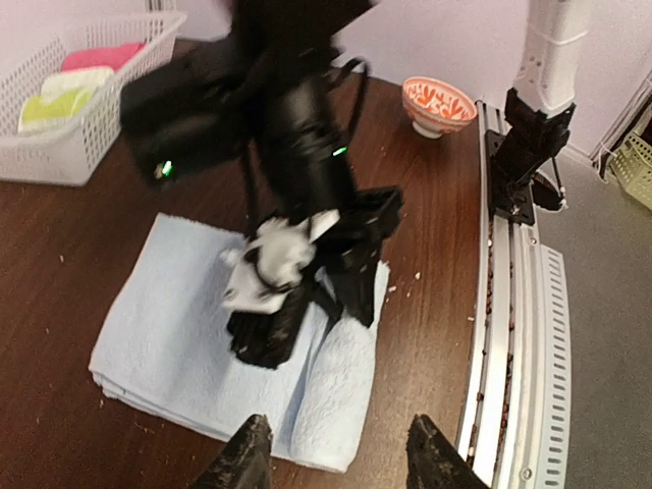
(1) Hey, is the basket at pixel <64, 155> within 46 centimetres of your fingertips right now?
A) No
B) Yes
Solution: B)
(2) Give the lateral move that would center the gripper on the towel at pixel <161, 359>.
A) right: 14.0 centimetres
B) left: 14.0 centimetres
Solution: B)
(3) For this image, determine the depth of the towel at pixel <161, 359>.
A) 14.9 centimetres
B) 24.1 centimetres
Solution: B)
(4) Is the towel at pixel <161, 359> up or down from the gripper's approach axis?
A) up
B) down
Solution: B)
